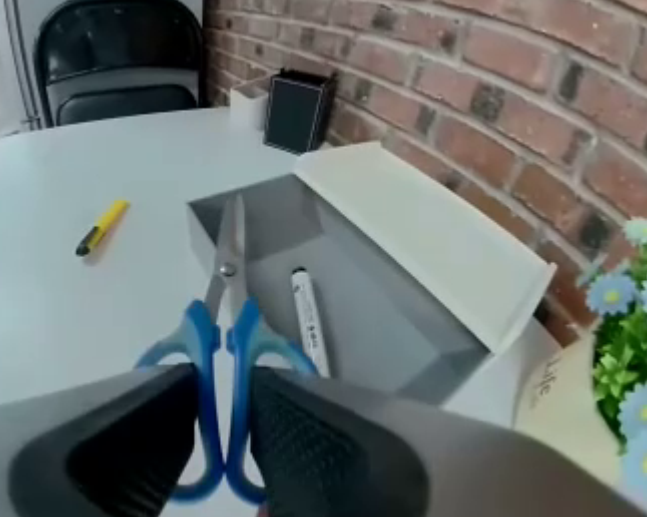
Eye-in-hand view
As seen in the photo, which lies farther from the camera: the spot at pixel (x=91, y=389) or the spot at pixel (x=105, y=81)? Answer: the spot at pixel (x=105, y=81)
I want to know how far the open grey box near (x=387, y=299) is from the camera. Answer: about 29.1 centimetres
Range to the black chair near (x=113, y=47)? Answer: about 49.7 centimetres
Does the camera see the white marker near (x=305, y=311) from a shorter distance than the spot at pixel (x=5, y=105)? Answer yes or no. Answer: yes
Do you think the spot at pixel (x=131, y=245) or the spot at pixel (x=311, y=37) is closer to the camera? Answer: the spot at pixel (x=131, y=245)
